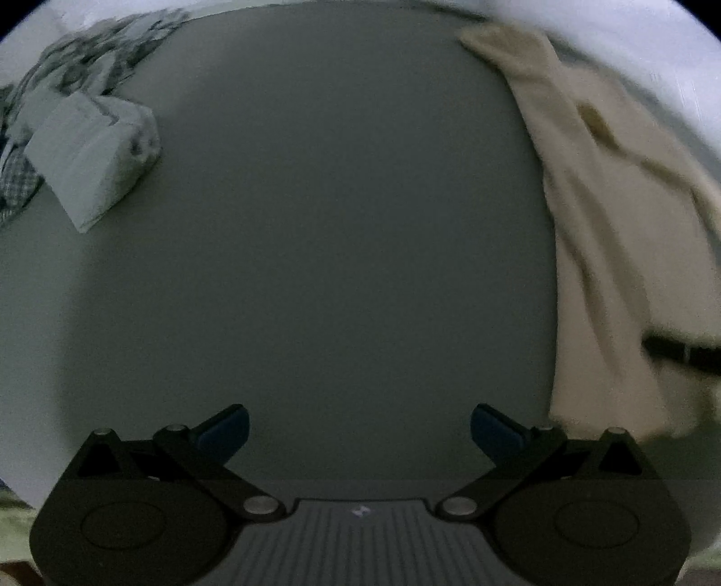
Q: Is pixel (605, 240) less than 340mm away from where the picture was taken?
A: Yes.
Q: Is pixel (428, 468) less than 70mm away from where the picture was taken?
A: No.
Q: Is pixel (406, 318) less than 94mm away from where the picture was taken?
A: No.
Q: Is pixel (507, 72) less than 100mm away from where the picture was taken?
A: No.
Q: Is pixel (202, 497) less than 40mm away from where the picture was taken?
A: No.
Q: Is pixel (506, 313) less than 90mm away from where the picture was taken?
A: No.
